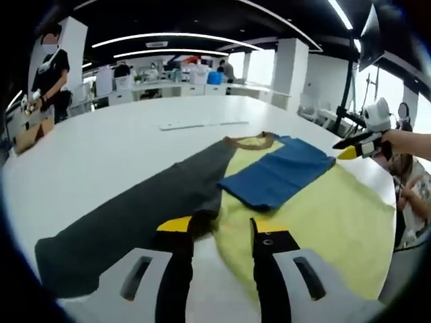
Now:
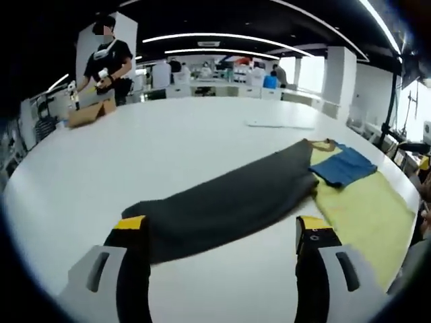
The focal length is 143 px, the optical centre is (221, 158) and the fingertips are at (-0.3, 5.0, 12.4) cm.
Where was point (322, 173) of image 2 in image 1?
[239, 188]
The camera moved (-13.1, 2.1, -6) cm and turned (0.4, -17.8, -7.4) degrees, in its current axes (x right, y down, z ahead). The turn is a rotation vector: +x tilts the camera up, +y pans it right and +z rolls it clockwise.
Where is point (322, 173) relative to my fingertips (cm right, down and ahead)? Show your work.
Match in image 1: (239, 188)
Lens distortion: too large to triangulate
Depth ≈ 24.0 cm
Right of the camera ≈ 21.0 cm
Down from the camera ≈ 3.1 cm
From the fingertips = (right, down, depth) - fingertips = (21.0, 3.1, 24.0) - (-0.3, 5.0, 12.4) = (21.3, -1.9, 11.6) cm
Would the fingertips close on that exact spot? no
